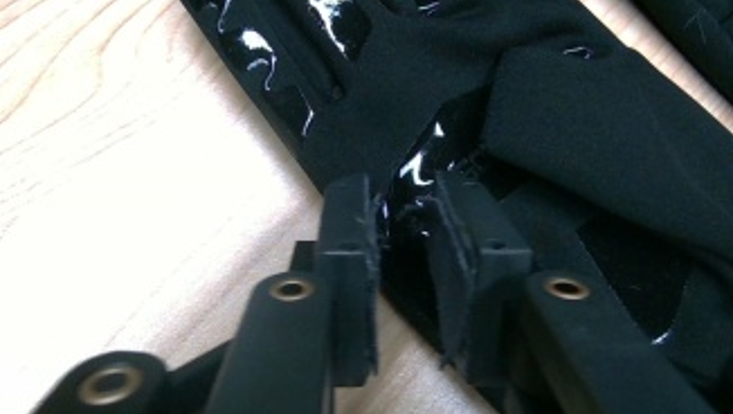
### Depth of the spot at (x=522, y=289) from the viewer?
I'd estimate 2.9 inches.

### Depth of the spot at (x=475, y=154) from the viewer?
I'd estimate 4.2 inches.

### Depth of the spot at (x=59, y=127) from the viewer?
I'd estimate 4.4 inches.

### Depth of the glove at (x=567, y=124) from the viewer?
I'd estimate 4.2 inches.

